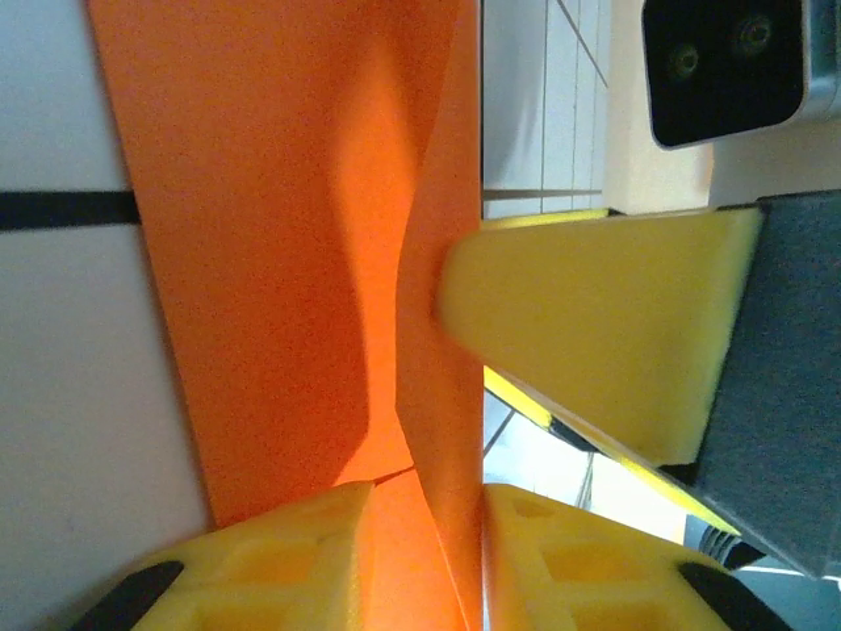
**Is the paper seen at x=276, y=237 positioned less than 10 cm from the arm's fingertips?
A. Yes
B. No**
A.

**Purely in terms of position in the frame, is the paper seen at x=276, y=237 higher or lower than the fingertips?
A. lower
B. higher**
B.

